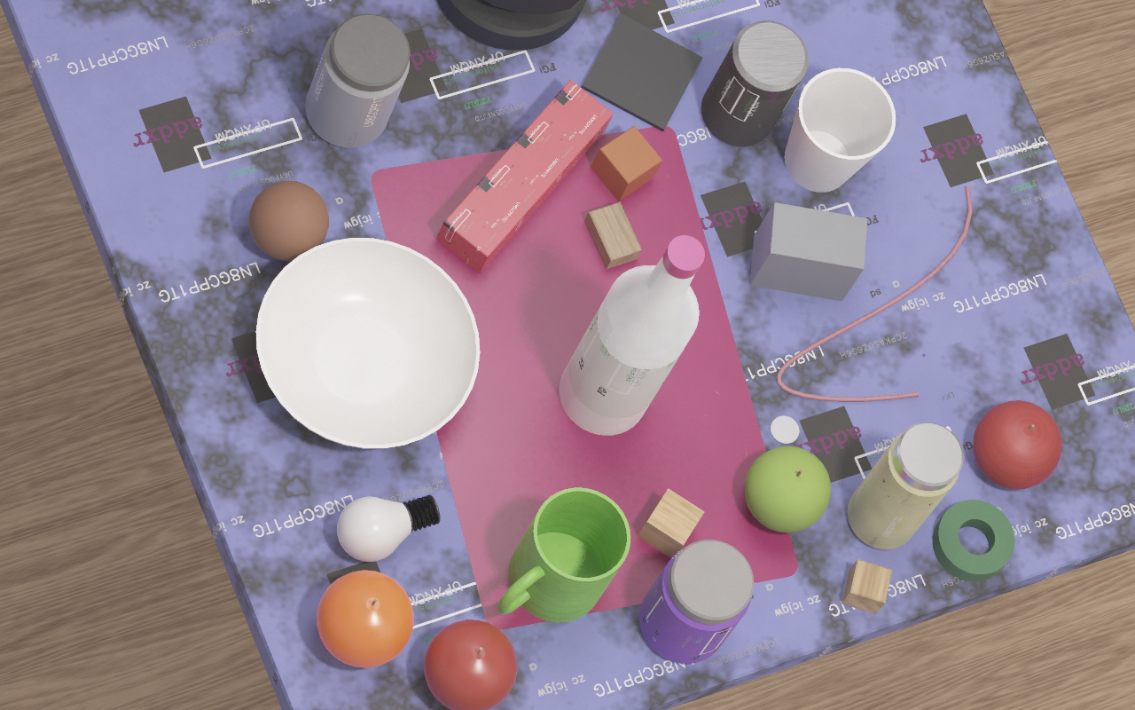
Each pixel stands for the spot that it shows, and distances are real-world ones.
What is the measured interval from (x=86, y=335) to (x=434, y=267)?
1057mm

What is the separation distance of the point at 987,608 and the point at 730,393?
1.09m

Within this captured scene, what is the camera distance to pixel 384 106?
4028 mm

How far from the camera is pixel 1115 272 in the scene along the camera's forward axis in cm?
528.5

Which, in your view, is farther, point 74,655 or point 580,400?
point 74,655

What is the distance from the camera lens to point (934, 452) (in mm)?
3935

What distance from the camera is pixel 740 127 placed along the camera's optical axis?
13.570 feet

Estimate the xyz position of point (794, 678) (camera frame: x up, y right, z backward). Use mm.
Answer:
(-335, 236, -5027)

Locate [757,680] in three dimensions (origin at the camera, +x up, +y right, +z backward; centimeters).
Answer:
(-33.6, 19.7, -501.8)

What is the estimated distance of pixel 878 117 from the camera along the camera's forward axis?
4.13 m

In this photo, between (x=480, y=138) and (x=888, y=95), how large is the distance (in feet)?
1.15

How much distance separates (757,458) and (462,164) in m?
0.36

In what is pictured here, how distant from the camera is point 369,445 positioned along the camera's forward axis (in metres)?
3.95

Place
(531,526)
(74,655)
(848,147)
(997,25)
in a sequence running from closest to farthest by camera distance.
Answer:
(531,526) < (848,147) < (74,655) < (997,25)

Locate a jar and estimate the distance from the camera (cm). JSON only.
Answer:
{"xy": [905, 485], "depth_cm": 393.8}

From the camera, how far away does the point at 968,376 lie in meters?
4.14

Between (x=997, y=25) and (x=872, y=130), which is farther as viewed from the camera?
(x=997, y=25)

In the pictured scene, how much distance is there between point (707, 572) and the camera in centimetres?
390.0
